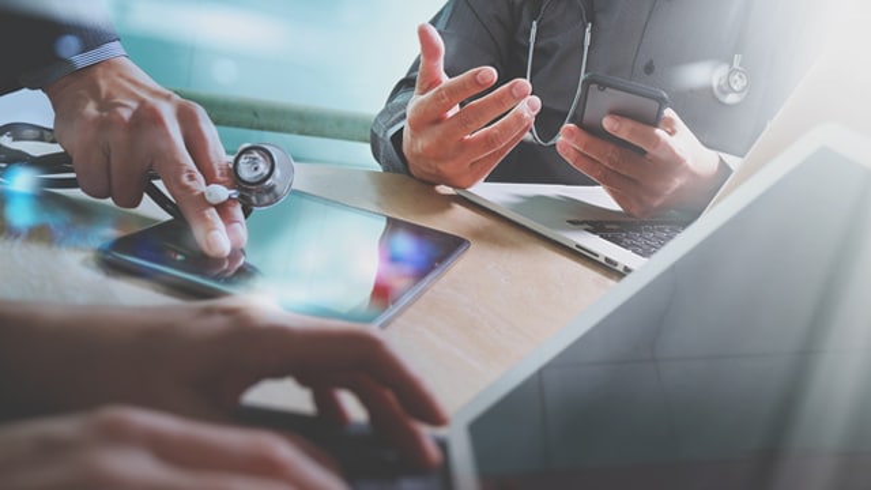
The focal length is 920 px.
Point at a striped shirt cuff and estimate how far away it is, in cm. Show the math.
Pixel: (71, 66)
Opposite edges: (22, 83), (123, 46)
Span in pixels = √((123 − 22)² + (83 − 46)²) = 108 px
Physical span ≈ 8.6 cm
Depth = focal length × physical span ÷ span in pixels = 920 × 8.6 ÷ 108 = 73.3 cm
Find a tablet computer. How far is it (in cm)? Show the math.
Pixel: (300, 259)
Opposite edges: (98, 256), (452, 262)
Span in pixels = √((452 − 98)² + (262 − 256)²) = 354 px
Physical span ≈ 24.1 cm
Depth = focal length × physical span ÷ span in pixels = 920 × 24.1 ÷ 354 = 62.6 cm
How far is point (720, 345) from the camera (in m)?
0.527
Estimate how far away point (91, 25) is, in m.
0.754
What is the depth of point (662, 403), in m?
0.497
